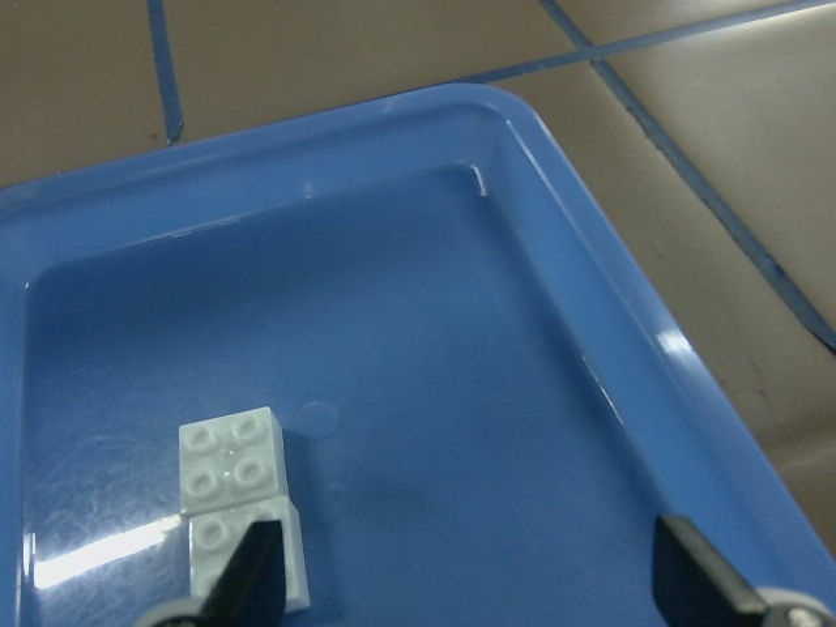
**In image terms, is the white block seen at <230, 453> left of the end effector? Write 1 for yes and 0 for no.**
1

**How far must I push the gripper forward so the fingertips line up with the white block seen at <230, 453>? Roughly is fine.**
5 cm

